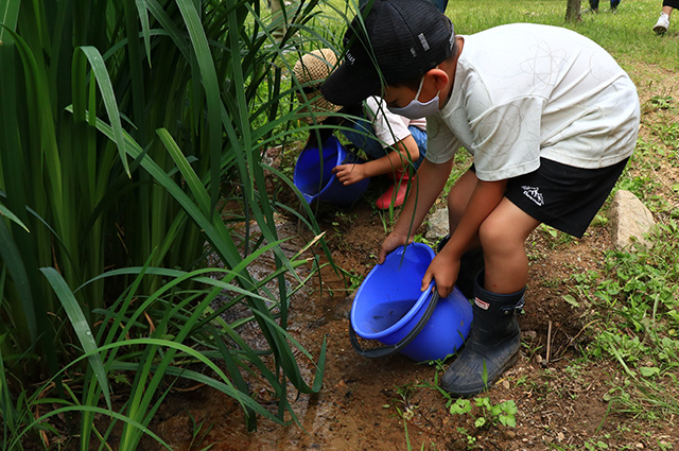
[request] In this image, which is closer: the white face mask near (417, 106) or the gray stone near (629, 221)?
[reply] white face mask
[request] In this image, which is closer: the spot at (560, 245) or the black rubber boot near (487, 343)?
[reply] black rubber boot near (487, 343)
[request] In this image, which is closer: the straw hat near (314, 80) or the white t-shirt near (535, 104)?
[reply] white t-shirt
